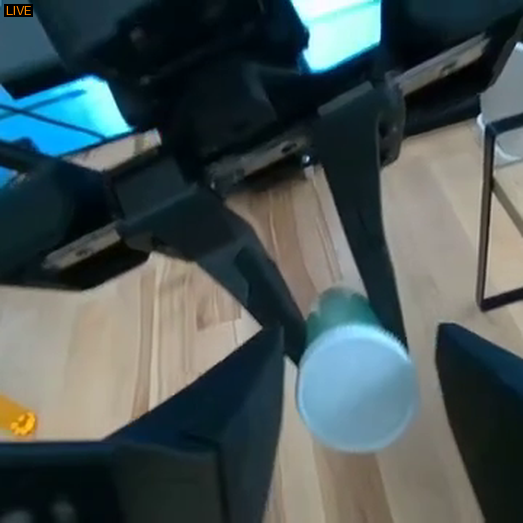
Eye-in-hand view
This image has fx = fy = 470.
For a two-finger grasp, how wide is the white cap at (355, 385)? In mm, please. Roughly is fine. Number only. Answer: 27
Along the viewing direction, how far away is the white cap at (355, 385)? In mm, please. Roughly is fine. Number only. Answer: 104
